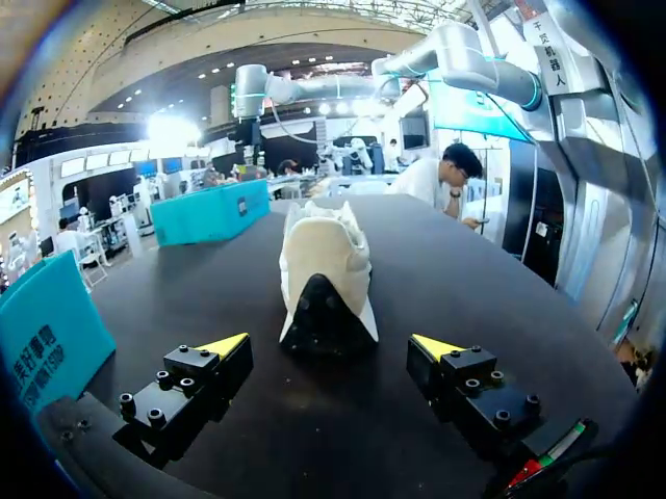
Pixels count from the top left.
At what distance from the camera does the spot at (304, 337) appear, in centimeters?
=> That's 17 cm.
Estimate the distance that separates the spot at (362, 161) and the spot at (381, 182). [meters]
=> Straight line: 2.13 m.
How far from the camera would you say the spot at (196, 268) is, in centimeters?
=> I'd estimate 39 cm.
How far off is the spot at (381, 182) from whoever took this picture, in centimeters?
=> Roughly 168 cm from the viewpoint.
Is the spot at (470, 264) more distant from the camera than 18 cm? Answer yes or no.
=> Yes
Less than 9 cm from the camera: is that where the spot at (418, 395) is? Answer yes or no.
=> No
